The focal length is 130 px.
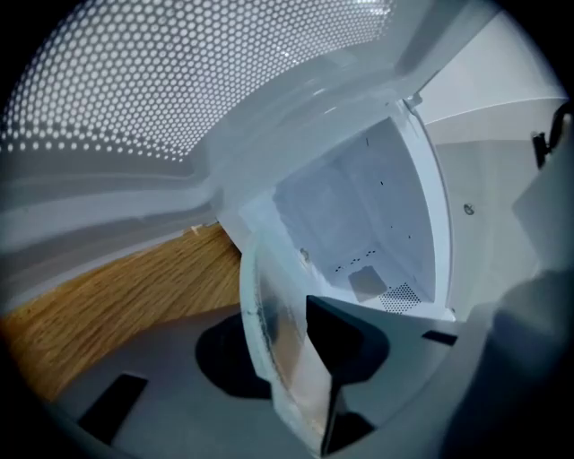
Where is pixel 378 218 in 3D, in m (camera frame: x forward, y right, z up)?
(0.289, 0.218, 0.028)

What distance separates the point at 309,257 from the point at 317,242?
8.8 centimetres

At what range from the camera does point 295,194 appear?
356mm

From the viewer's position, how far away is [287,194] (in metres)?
0.354

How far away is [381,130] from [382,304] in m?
0.277

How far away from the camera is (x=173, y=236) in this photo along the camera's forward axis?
8.9 centimetres

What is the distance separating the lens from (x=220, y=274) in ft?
0.420

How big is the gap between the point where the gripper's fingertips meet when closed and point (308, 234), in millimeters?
286

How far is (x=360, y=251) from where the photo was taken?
36.9cm

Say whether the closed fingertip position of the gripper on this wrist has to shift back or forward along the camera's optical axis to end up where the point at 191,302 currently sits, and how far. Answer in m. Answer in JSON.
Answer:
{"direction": "back", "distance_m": 0.022}

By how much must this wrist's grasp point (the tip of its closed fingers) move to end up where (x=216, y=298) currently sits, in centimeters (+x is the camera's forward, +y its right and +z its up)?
(0.1, -7.5, -1.1)

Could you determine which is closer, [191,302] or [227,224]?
[191,302]

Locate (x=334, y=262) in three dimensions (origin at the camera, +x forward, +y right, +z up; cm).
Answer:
(39.8, 14.4, -9.9)

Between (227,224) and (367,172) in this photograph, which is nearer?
(227,224)

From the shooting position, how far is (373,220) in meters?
0.315

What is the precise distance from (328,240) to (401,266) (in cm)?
20.1

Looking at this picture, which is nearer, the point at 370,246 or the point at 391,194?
the point at 391,194

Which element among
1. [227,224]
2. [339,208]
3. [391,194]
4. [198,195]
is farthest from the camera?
[339,208]

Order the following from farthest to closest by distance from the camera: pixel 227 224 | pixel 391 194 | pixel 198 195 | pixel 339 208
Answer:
pixel 339 208 → pixel 391 194 → pixel 227 224 → pixel 198 195

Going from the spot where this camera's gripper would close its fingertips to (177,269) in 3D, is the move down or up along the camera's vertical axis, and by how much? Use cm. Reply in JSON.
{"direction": "up", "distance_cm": 2.1}

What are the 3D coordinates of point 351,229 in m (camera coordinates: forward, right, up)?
(0.360, 0.177, 0.000)

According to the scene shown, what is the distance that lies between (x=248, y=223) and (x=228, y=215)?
0.074 ft

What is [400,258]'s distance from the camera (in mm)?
250

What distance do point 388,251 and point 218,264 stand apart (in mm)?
375

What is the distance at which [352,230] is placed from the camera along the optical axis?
36.0cm

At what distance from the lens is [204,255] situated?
0.399 feet

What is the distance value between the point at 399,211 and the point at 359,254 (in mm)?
196
